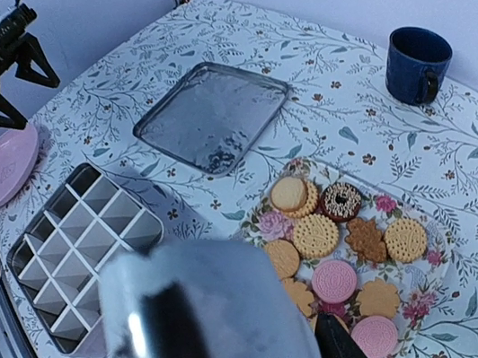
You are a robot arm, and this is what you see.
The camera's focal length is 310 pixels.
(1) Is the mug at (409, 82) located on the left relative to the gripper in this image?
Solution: No
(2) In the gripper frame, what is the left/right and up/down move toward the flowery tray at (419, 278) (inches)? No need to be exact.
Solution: The sideways and vertical offset from the gripper's axis to the flowery tray at (419, 278) is 6in to the right and 5in down.
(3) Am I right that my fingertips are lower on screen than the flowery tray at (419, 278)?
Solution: Yes.
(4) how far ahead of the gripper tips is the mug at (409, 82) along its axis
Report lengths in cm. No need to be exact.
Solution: Only counting the approach direction, the mug at (409, 82) is forward of the fingertip plane by 31cm.
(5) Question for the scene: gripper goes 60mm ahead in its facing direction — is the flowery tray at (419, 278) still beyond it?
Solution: Yes
